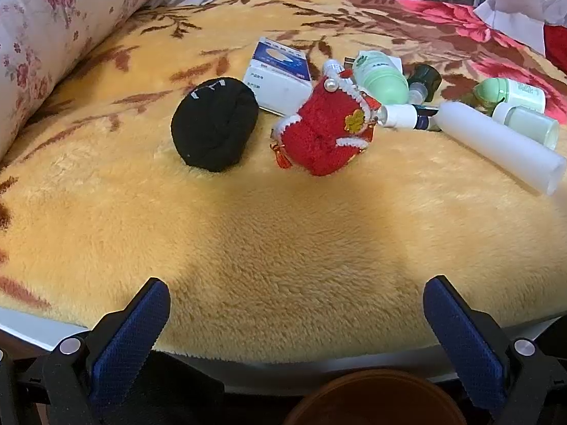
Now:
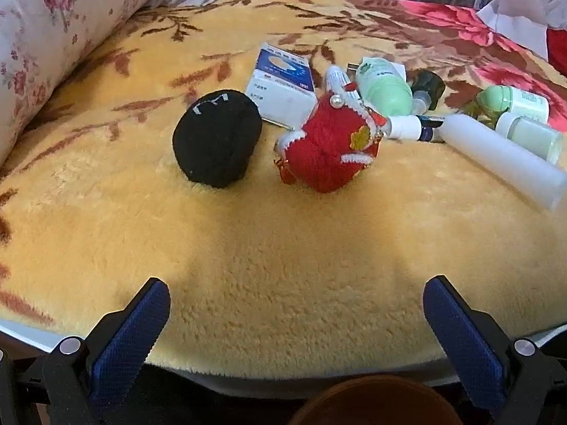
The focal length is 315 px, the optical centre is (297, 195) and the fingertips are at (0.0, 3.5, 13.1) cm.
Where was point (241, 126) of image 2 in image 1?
[238, 114]
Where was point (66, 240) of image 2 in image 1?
[63, 225]
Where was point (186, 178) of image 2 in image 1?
[183, 163]
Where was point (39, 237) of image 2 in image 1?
[37, 222]
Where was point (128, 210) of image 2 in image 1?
[126, 193]
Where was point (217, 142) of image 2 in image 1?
[214, 128]
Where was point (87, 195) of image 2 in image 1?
[86, 182]
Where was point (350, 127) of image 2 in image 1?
[345, 110]
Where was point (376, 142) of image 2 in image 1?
[371, 126]
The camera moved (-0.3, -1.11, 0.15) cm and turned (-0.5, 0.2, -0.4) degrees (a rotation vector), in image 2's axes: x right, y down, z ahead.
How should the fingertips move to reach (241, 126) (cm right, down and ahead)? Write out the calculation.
Same point in image 1: (238, 114)
Lens distortion: too large to triangulate
Depth: about 17.0 cm
Right of the camera = (x - centre x) * depth / focal length = (241 - 297) * 17.0 / 315 = -3.0 cm
Down from the camera = (y - centre y) * depth / focal length = (126 - 195) * 17.0 / 315 = -3.7 cm
Offset = (right, down, depth) - fingertips = (-3.0, -3.7, 17.0) - (0.0, 3.5, 13.1) = (-3.0, -7.2, 3.9) cm
Would closing now pinch that exact spot? no
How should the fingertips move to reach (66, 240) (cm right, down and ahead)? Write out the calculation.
Same point in image 1: (63, 225)
Lens distortion: too large to triangulate
Depth: about 14.2 cm
Right of the camera: about -13.2 cm
Down from the camera: about 2.6 cm
Offset = (right, down, depth) - fingertips = (-13.2, 2.6, 14.2) - (0.0, 3.5, 13.1) = (-13.2, -0.9, 1.1) cm
Would closing now pinch that exact spot? no
